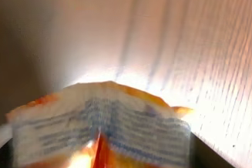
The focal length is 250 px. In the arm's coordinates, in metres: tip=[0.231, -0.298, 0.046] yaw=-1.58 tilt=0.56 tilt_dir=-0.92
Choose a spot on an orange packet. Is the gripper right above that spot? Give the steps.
Orange packet: at (104, 136)
Where the gripper would land: (97, 145)
Error right in the image: about -0.008 m (measured parallel to the ground, though from here the point appears right of the landing spot)
Error up in the image: about 0.014 m
Image right, in the arm's axes = (cos(yaw), sin(yaw)) = (cos(-1.58), sin(-1.58)) = (-0.009, -1.000)
Image up, in the arm's axes = (-sin(yaw), cos(yaw)) = (1.000, -0.009)
Move = error right * image right + error up * image up = -0.008 * (-0.009, -1.000) + 0.014 * (1.000, -0.009) = (0.014, 0.008) m
New position = tip + move = (0.231, -0.298) + (0.014, 0.008) = (0.245, -0.290) m
Length of the move = sqrt(0.014^2 + 0.008^2) = 0.016 m
Lined up (within 0.02 m)? 0.016 < 0.02, so yes
